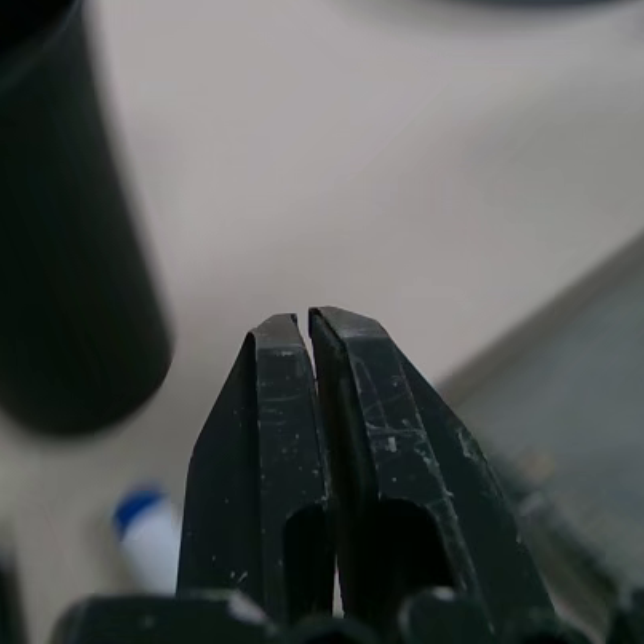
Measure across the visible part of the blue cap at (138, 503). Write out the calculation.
Actual span ≈ 1.4 cm
Edges: (113, 525), (157, 487)
Apparent span = √((157 − 113)² + (525 − 487)²) = 58 px
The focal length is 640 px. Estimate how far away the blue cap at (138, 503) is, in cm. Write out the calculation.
Depth = focal length × actual span / apparent span = 640 × 1.4 / 58 = 15.4 cm
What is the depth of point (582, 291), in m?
0.19
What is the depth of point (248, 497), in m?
0.06
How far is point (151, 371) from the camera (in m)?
0.19
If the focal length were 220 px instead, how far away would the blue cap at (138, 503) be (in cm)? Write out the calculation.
Depth = focal length × actual span / apparent span = 220 × 1.4 / 58 = 5.3 cm
